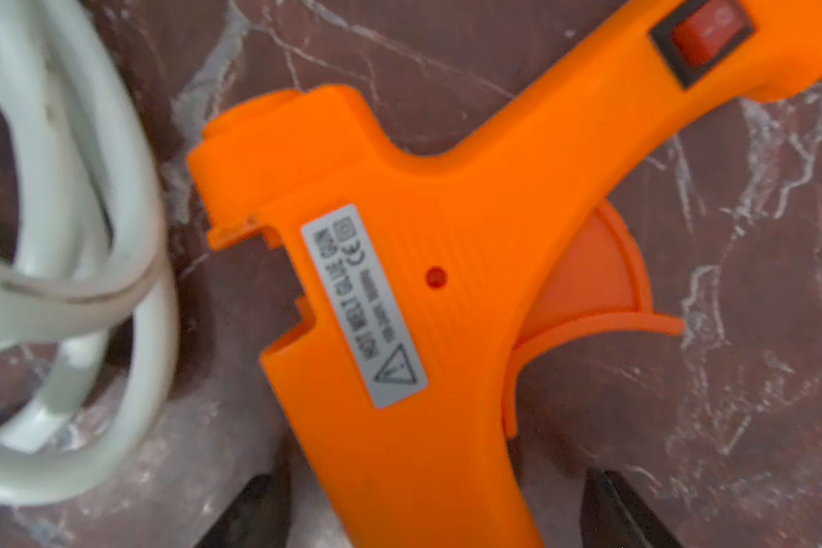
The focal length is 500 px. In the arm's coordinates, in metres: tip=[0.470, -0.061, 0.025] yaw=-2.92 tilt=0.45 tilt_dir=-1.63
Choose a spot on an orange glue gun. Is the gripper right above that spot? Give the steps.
Orange glue gun: pixel (417, 305)
Going straight down, the gripper lands at: (435, 492)
Error right in the image ≈ -0.004 m
Error up in the image ≈ 0.037 m
Image right, in the arm's axes = (cos(yaw), sin(yaw)) = (cos(-2.92), sin(-2.92)) = (-0.976, -0.220)
Image up, in the arm's axes = (-sin(yaw), cos(yaw)) = (0.220, -0.976)
Move = error right × image right + error up × image up = -0.004 × (-0.976, -0.220) + 0.037 × (0.220, -0.976) = (0.012, -0.035) m
Target = tip + move = (0.470, -0.061) + (0.012, -0.035) = (0.482, -0.096) m
Length of the move = √(0.012² + (-0.035)²) = 0.037 m
Lined up (within 0.02 m)? 0.037 ≥ 0.02, so no
